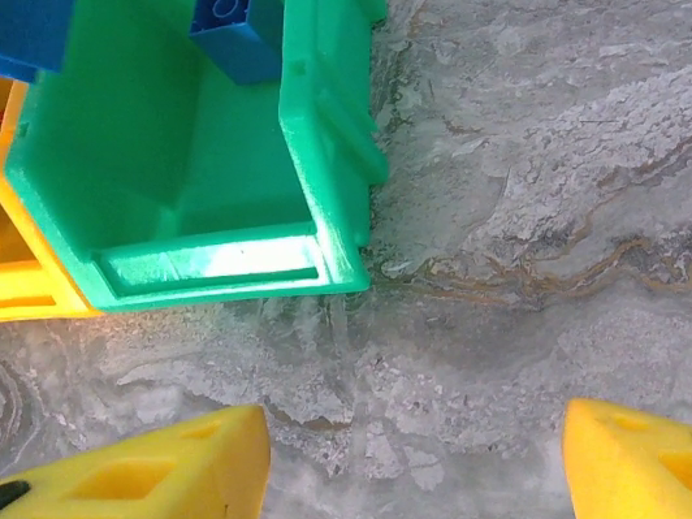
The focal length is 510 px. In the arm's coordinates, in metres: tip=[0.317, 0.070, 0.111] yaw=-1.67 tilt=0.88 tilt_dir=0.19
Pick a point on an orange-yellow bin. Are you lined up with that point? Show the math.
Orange-yellow bin: pixel (34, 286)
Going straight down, the gripper lands at: (504, 433)
Gap right in the image: about -0.187 m
Gap up in the image: about 0.061 m
Image right, in the arm's axes = (cos(yaw), sin(yaw)) = (cos(-1.67), sin(-1.67)) = (-0.099, -0.995)
Image up, in the arm's axes = (-sin(yaw), cos(yaw)) = (0.995, -0.099)
Move = gap right * image right + gap up * image up = -0.187 * (-0.099, -0.995) + 0.061 * (0.995, -0.099) = (0.079, 0.180) m
New position = tip + move = (0.317, 0.070) + (0.079, 0.180) = (0.396, 0.250) m
Length of the move = sqrt(0.079^2 + 0.180^2) = 0.197 m
Lined up (within 0.02 m)? 0.197 >= 0.02, so no
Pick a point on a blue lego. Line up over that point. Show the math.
Blue lego: pixel (239, 13)
Going straight down, the gripper lands at: (504, 433)
Gap right in the image: about -0.096 m
Gap up in the image: about 0.178 m
Image right, in the arm's axes = (cos(yaw), sin(yaw)) = (cos(-1.67), sin(-1.67)) = (-0.099, -0.995)
Image up, in the arm's axes = (-sin(yaw), cos(yaw)) = (0.995, -0.099)
Move = gap right * image right + gap up * image up = -0.096 * (-0.099, -0.995) + 0.178 * (0.995, -0.099) = (0.187, 0.078) m
New position = tip + move = (0.317, 0.070) + (0.187, 0.078) = (0.504, 0.148) m
Length of the move = sqrt(0.187^2 + 0.078^2) = 0.203 m
Already lined up (within 0.02 m)? 0.203 >= 0.02, so no
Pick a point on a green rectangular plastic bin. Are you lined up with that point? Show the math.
Green rectangular plastic bin: pixel (178, 185)
Going straight down, the gripper lands at: (504, 433)
Gap right in the image: about -0.148 m
Gap up in the image: about 0.118 m
Image right, in the arm's axes = (cos(yaw), sin(yaw)) = (cos(-1.67), sin(-1.67)) = (-0.099, -0.995)
Image up, in the arm's axes = (-sin(yaw), cos(yaw)) = (0.995, -0.099)
Move = gap right * image right + gap up * image up = -0.148 * (-0.099, -0.995) + 0.118 * (0.995, -0.099) = (0.132, 0.136) m
New position = tip + move = (0.317, 0.070) + (0.132, 0.136) = (0.449, 0.206) m
Length of the move = sqrt(0.132^2 + 0.136^2) = 0.190 m
Lined up (within 0.02 m)? 0.190 >= 0.02, so no
